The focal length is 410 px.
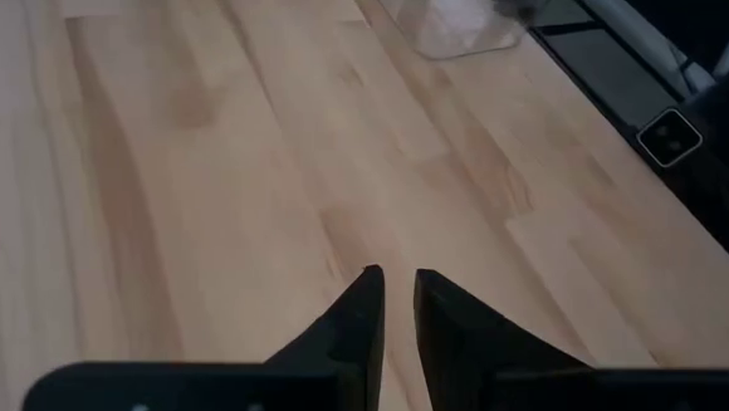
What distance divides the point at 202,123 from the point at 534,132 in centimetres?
30.6

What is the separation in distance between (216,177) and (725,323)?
42.1 centimetres

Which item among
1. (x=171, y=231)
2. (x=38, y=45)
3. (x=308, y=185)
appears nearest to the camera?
(x=171, y=231)

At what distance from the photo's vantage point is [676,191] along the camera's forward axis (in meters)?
0.391

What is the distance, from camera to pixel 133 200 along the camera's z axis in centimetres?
28.3

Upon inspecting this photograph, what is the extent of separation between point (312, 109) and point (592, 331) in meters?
0.286

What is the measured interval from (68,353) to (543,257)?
0.328m

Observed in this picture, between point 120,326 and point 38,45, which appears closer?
point 120,326

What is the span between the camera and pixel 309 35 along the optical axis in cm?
41.3

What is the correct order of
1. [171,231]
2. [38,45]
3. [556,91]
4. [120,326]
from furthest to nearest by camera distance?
[556,91] > [38,45] > [171,231] > [120,326]

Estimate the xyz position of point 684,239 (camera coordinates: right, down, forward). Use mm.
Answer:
(291, 31, 362)

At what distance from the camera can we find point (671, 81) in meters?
2.012

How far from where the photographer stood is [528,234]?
13.08 inches

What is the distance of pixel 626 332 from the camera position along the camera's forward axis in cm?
30.0

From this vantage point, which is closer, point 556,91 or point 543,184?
point 543,184

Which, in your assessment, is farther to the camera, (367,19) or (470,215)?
(367,19)

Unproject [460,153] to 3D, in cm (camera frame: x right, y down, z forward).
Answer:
(8.6, -4.6, 36.6)

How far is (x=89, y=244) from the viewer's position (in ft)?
0.857

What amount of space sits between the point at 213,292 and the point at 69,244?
96mm

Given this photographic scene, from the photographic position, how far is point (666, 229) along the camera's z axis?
365 mm

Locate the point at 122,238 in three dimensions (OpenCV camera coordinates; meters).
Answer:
(-0.159, 0.022, 0.267)

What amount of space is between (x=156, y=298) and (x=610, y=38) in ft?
8.514

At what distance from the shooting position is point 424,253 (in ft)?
0.998
